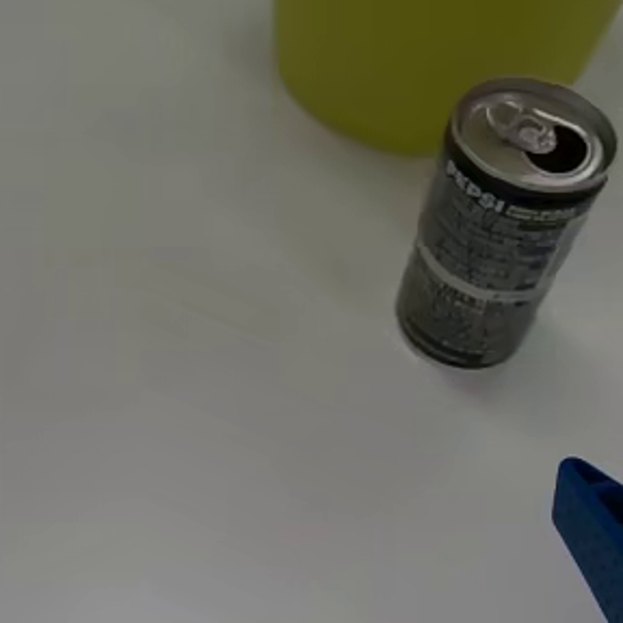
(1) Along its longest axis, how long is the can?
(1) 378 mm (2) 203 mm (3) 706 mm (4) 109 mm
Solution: 4
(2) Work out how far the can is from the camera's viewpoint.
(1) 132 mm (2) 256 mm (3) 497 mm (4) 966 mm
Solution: 2
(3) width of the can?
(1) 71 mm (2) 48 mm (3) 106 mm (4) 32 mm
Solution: 2
